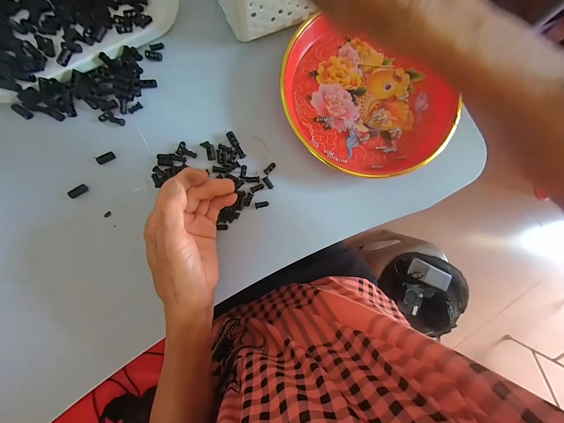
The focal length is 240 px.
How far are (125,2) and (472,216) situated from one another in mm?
1588

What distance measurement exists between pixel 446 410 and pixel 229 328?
299mm

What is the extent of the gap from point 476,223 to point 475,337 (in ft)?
1.853

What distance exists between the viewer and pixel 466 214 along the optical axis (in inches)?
51.19

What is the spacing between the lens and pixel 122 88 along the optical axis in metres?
0.280

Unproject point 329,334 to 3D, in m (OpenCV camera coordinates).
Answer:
(0.057, 0.147, 0.284)

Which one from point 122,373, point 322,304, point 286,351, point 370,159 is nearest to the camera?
point 286,351

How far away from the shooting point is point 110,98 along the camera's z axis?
0.919 ft

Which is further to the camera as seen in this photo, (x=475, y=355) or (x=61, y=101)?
(x=475, y=355)

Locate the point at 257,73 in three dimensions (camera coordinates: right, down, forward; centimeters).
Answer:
(-3.1, -17.9, 30.8)

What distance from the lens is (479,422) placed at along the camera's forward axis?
0.492ft

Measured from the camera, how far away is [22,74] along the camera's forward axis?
25.4cm

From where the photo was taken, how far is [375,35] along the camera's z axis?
147 mm

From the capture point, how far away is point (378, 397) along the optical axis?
190mm

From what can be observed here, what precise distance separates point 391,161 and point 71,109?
388 mm

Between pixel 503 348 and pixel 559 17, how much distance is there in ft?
4.940

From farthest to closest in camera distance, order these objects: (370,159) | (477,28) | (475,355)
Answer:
1. (475,355)
2. (370,159)
3. (477,28)

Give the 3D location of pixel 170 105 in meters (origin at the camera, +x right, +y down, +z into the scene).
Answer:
(-0.137, -0.130, 0.293)

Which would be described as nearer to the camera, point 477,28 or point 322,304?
point 477,28

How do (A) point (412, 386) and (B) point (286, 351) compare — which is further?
(B) point (286, 351)

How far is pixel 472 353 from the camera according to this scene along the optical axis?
3.415 ft

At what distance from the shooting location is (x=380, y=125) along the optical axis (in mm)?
308

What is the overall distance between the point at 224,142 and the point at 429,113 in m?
0.268
